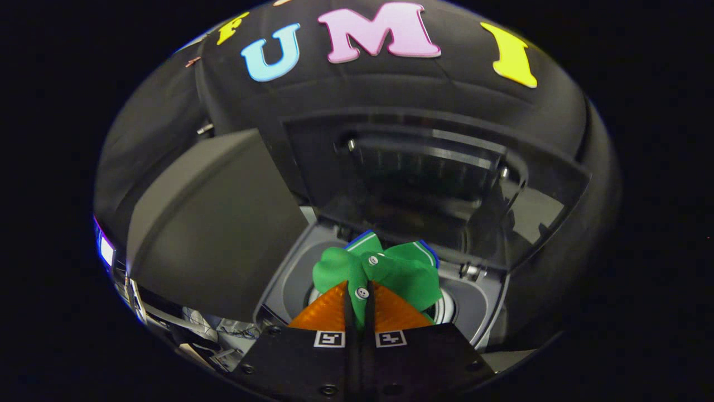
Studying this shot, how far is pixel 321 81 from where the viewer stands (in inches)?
20.14

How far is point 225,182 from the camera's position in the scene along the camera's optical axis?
0.206m

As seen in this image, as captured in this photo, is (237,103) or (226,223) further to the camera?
(237,103)

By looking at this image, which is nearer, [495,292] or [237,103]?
[495,292]

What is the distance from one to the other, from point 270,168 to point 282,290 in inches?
10.25

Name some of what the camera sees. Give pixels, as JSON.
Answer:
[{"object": "garment", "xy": [390, 273]}, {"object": "washing machine", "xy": [485, 298]}]

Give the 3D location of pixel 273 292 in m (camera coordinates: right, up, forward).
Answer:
(-0.174, -0.200, 0.280)

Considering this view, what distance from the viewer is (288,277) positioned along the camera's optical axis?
29.6 centimetres

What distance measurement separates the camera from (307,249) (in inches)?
12.96

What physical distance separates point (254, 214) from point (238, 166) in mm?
103

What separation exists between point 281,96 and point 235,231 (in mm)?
705

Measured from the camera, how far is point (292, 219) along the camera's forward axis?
37.4 cm

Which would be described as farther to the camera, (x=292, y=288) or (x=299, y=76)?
(x=299, y=76)

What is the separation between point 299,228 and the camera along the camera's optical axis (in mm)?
399

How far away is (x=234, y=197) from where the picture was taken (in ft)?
0.749

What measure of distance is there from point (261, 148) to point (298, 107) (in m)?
0.542

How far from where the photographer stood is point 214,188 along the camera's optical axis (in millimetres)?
190

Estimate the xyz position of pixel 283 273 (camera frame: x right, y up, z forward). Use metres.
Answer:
(-0.159, -0.162, 0.313)
